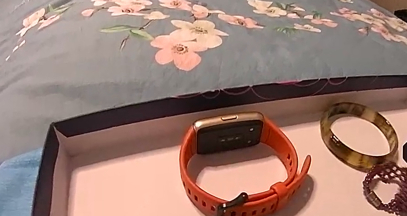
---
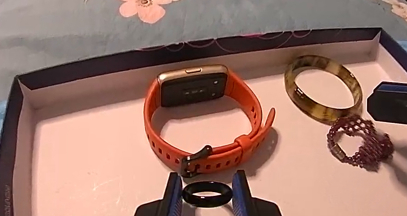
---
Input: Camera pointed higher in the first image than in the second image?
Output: yes
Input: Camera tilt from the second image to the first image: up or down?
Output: up
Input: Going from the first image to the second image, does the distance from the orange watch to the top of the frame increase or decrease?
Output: decrease
